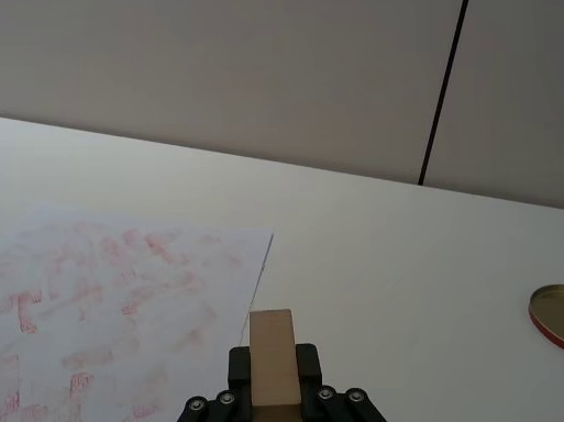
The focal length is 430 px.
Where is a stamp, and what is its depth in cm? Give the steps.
Position in the image: (272, 369)
Edges: (250, 378), (299, 376)
Size in the image = √((299 − 250)² + (378 − 376)²) = 49 px
Physical size ≈ 1.8 cm
Distance = focal length × physical size / size in the image = 430 × 1.8 / 49 = 15.8 cm
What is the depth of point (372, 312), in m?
0.289
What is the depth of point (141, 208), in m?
0.387
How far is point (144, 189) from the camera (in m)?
0.414
